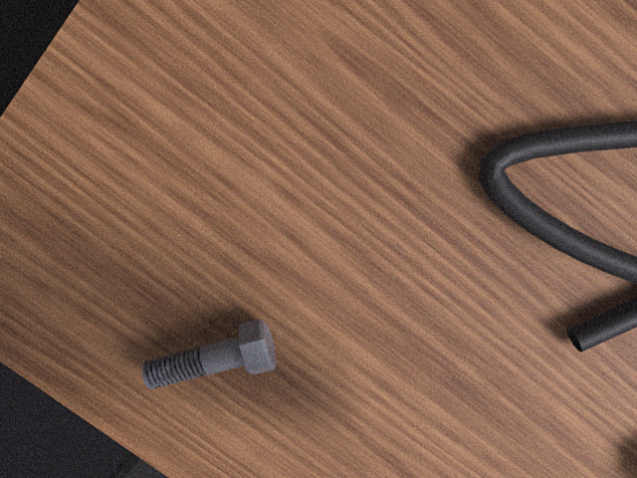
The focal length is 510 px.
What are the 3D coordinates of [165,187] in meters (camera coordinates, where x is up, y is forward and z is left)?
(0.014, 0.136, 0.040)

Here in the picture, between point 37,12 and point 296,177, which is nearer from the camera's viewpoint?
point 296,177

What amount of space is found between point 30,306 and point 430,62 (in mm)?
125

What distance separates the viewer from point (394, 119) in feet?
0.438

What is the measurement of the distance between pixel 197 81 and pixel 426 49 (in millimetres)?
59

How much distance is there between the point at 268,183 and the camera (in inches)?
5.34

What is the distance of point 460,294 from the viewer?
140 mm

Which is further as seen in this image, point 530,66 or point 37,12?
point 37,12

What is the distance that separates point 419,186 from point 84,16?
9.6 cm

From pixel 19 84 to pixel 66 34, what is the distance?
1.936ft

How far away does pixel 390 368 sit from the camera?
0.471ft

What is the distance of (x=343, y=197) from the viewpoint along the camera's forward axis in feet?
0.448

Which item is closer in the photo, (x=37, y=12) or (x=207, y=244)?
(x=207, y=244)

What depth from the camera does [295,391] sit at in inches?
5.68

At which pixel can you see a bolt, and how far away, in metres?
[215,358], 0.132 metres

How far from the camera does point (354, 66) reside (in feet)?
0.431

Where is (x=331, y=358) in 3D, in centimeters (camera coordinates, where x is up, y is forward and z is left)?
(-3.3, 14.3, -0.4)

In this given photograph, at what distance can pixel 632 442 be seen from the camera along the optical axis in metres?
0.147
